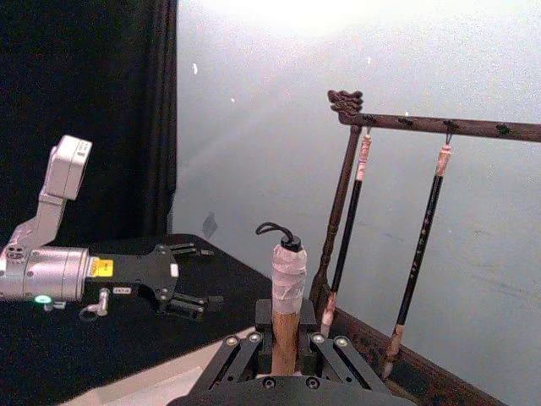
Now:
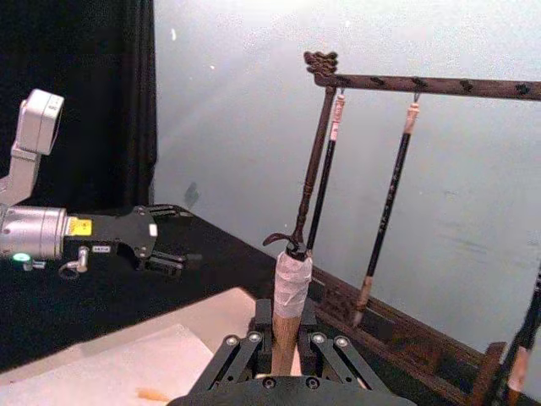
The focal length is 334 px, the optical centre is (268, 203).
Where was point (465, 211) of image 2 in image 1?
[499, 251]
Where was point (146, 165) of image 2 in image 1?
[165, 194]
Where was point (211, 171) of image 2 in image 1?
[230, 202]
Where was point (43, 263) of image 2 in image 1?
[63, 303]
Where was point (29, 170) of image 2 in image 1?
[55, 214]
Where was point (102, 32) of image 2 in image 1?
[127, 68]
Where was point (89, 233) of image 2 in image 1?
[110, 274]
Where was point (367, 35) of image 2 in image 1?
[389, 71]
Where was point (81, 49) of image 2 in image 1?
[107, 84]
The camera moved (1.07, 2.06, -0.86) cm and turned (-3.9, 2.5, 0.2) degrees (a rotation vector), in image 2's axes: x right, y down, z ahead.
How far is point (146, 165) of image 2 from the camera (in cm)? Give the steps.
Match in image 1: (165, 194)
Lens distortion: small
With the camera's turn undone = (165, 194) rotated by (3.9, -2.5, -0.2) degrees = (148, 171)
Disparity in y = 171 - 165 = 6 px, too small to triangulate
Depth by eye ≈ 99.3 cm
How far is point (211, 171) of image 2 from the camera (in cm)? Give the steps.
Match in image 1: (230, 202)
Lens distortion: small
With the camera's turn undone = (230, 202) rotated by (3.9, -2.5, -0.2) degrees = (215, 179)
Disparity in y = 179 - 171 = 8 px, too small to triangulate
Depth by eye ≈ 81.7 cm
